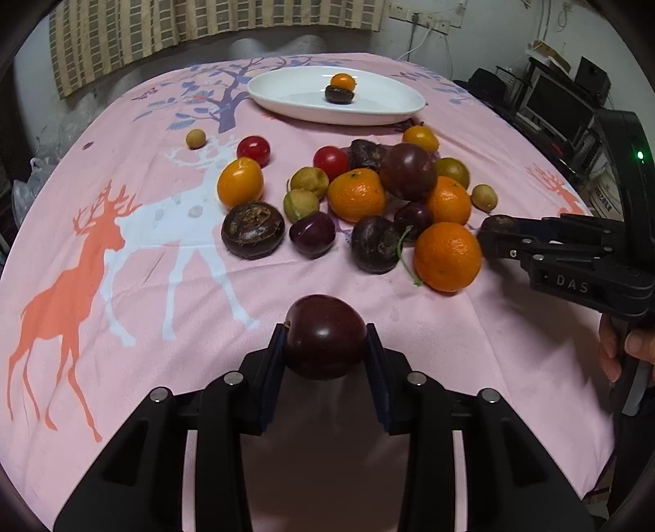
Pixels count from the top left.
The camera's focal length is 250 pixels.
What distance separates the glossy dark-red round plum from the camera? Answer in a sentence. Looking through the camera, the glossy dark-red round plum is about 0.094m away.
I'd like to know which is nearer the camera: the white oval plate or the pink deer-print tablecloth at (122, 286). Answer in a sentence. The nearer to the camera, of the white oval plate and the pink deer-print tablecloth, is the pink deer-print tablecloth.
gripper aperture needed for the glossy dark-red round plum? Answer in a sentence. From the image, the width of the glossy dark-red round plum is estimated at 0.033m.
